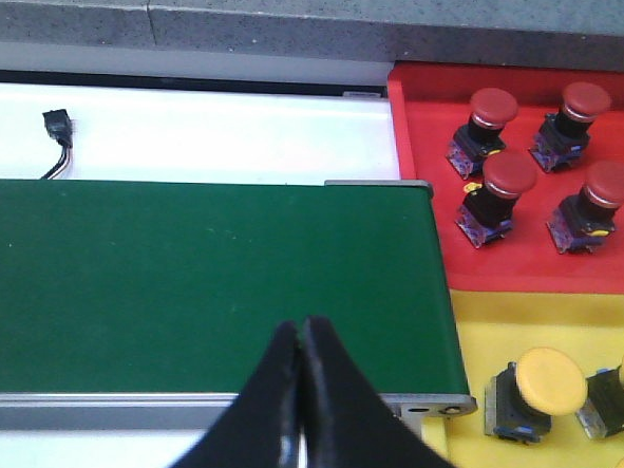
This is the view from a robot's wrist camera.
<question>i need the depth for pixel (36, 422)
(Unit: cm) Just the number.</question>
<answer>31.5</answer>
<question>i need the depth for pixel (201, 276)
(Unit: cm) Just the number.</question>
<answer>32.6</answer>
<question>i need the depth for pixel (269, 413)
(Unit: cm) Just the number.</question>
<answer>7.7</answer>
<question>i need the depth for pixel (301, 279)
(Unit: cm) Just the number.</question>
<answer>33.0</answer>
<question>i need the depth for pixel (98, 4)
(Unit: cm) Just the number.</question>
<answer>43.9</answer>
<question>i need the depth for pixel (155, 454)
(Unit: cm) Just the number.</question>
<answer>33.1</answer>
